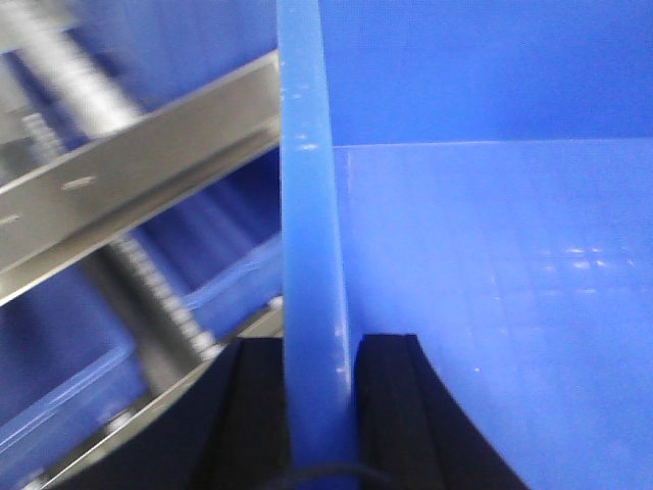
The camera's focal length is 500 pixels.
**Question:** Is the steel rail at 133,174 out past 80 cm from the camera?
**Answer:** no

**Question:** How far away does the spot at 200,162 sit from the point where this was shot?
**Answer:** About 47.8 cm.

**Question:** Quick one: depth of the spot at 301,435?
**Answer:** I'd say 9.0 cm.

**Question:** Is it the spot at 534,162 or the spot at 239,341 that's closer to the camera?
**Answer:** I'd say the spot at 239,341.

**Question:** How far back from the lens is the spot at 23,197?
**Answer:** It's roughly 38.2 cm from the lens.

**Question:** Report the depth value at the spot at 468,138.
**Answer:** About 30.1 cm.

**Question:** Measure how far the steel rail at 133,174 and the spot at 319,133 are from each other.
**Answer:** Around 35.6 cm.

**Question:** Camera distance of the spot at 319,133?
**Answer:** It's roughly 11.3 cm from the lens.

